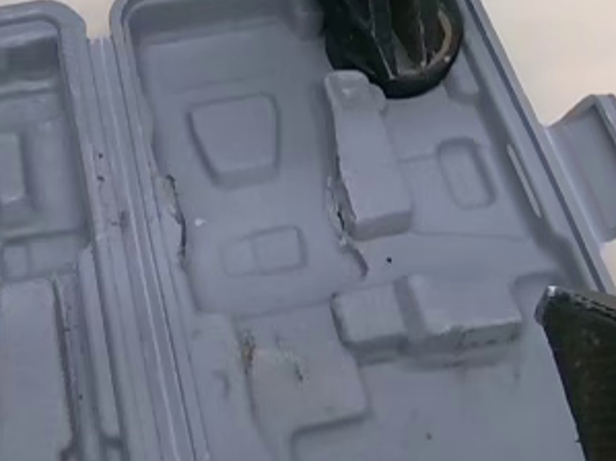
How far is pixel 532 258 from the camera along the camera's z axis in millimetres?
241

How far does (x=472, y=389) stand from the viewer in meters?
0.226

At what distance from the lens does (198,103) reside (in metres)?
0.258

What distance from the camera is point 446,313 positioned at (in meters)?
0.219

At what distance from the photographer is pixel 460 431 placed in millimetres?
220

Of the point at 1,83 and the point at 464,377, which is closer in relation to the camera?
the point at 464,377

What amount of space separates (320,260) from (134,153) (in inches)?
2.46

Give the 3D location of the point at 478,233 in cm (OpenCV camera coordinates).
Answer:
(4.9, 0.1, 24.4)

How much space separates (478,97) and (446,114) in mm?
11

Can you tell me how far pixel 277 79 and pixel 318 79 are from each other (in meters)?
0.013

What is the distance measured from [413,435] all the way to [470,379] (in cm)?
2.3

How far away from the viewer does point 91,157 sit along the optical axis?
0.225 meters

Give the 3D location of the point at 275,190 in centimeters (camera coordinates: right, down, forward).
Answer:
(-1.1, -1.2, 24.7)

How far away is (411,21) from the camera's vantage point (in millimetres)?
252

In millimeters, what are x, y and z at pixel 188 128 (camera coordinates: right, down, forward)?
(-38, -32, 254)

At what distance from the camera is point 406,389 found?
223 mm

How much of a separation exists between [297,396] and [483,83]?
0.381ft

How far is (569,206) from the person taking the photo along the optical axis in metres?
0.234
